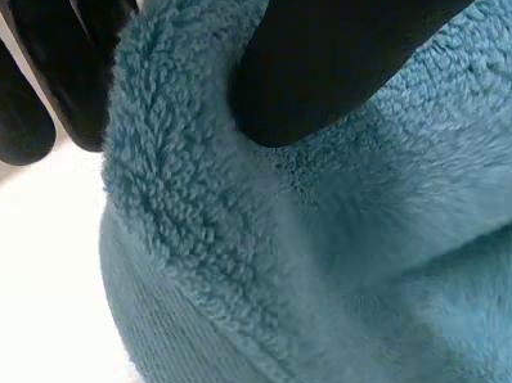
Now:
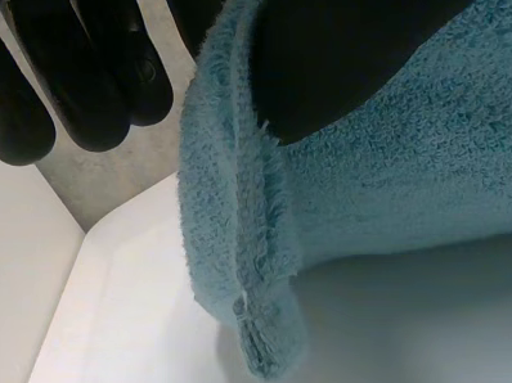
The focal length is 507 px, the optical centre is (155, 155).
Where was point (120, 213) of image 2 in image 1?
out of view
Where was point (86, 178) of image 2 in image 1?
out of view
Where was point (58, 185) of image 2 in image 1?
out of view
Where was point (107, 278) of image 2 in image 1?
out of view
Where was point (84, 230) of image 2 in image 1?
out of view
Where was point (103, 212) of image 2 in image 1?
out of view
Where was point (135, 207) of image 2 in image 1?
out of view
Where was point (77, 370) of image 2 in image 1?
out of view
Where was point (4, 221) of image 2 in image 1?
out of view
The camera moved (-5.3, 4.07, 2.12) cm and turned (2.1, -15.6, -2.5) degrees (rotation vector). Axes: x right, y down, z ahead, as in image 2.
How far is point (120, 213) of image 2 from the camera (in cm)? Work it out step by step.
In image 1: out of view, so can't triangulate
Depth ≈ 67.2 cm
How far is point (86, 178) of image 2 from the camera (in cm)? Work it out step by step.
In image 1: out of view, so can't triangulate
Depth ≈ 70.0 cm
